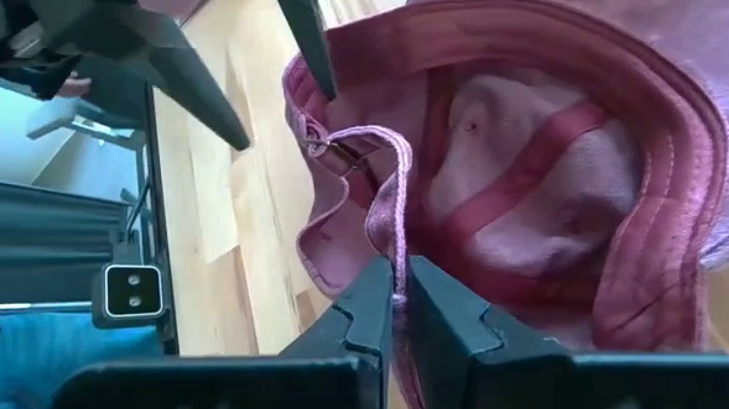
From the lens, the point at 238,22 is about 14.5 in away.
The point at 188,75 is at a depth of 6.6 in.
The point at 157,299 sits 13.2 in from the camera.
Measured from the camera, the farther of the point at 672,20 and the point at 673,289 is the point at 672,20.
From where the picture was taken, the point at 86,160 is about 109.1 in away.
The point at 157,299 lies at a distance from the point at 673,289 of about 13.7 in.
From the look of it, the point at 676,124 is 5.9 in from the camera.
